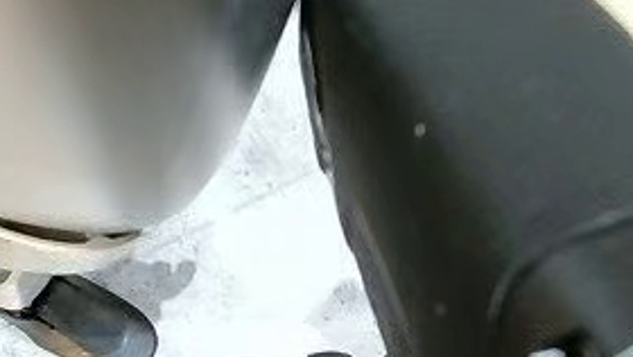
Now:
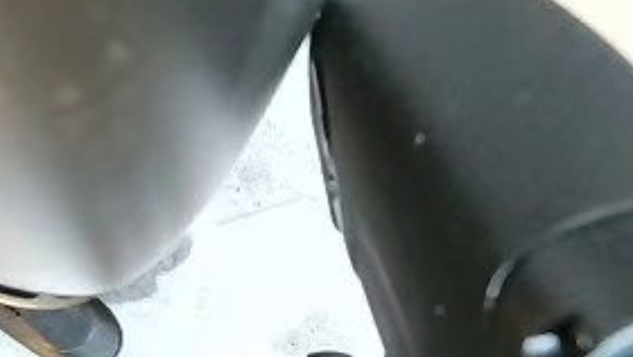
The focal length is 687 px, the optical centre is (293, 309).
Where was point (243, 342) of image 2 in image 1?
[275, 324]
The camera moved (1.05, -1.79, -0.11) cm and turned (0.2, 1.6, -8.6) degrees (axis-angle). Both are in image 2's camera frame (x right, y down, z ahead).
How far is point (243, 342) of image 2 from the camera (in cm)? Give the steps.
Same point in image 1: (275, 324)
Lens distortion: small
Without the rotation = (275, 324) rotated by (-0.2, -1.6, 8.6) degrees = (254, 322)
Parallax in y = 322 - 342 = -20 px
Pixels from centre = 322 - 309 = 13 px
Depth = (focal length * move down - pixels from centre * move ahead) / parallax = (687 * (-1.79) - 13 * (-0.11)) / (-20) = (-1229.73 - (-1.43)) / (-20) = -1228.3 / (-20) = 61.4 cm
